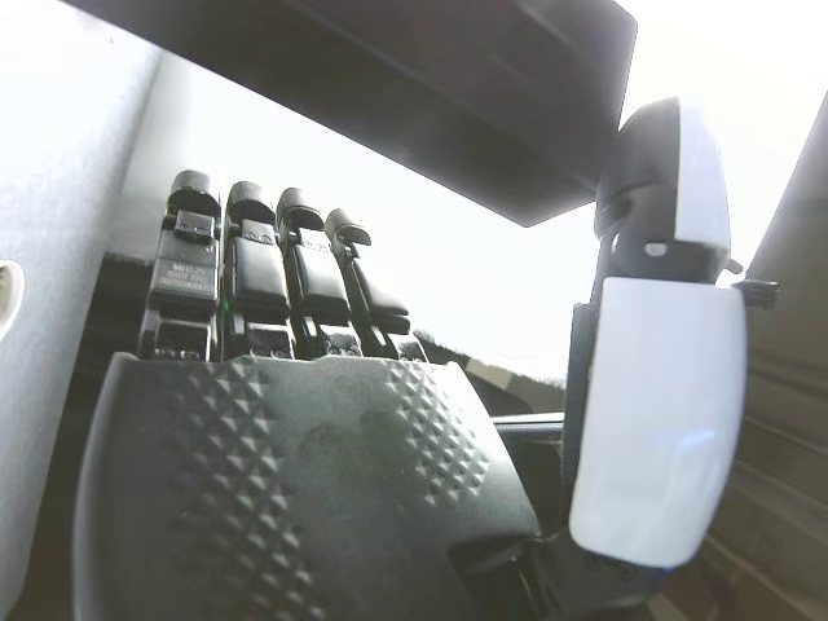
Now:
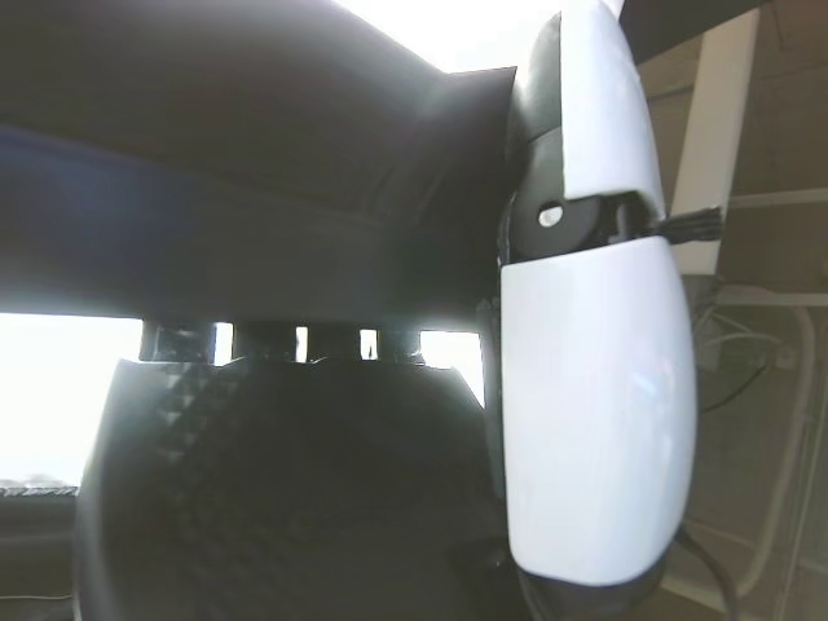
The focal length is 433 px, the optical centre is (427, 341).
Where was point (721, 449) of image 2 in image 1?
out of view
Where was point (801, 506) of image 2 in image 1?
out of view
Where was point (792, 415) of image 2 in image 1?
out of view
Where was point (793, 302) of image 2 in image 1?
out of view
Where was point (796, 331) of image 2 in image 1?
out of view
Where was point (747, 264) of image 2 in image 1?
out of view
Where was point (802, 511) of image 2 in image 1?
out of view
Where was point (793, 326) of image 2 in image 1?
out of view
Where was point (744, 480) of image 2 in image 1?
out of view
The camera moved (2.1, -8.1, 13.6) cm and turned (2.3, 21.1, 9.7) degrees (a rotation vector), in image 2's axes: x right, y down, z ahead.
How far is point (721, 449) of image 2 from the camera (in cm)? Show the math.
Same point in image 1: out of view, so can't triangulate
Estimated depth ≈ 192.6 cm
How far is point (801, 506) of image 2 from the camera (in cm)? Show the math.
Same point in image 1: out of view, so can't triangulate
Estimated depth ≈ 188.2 cm
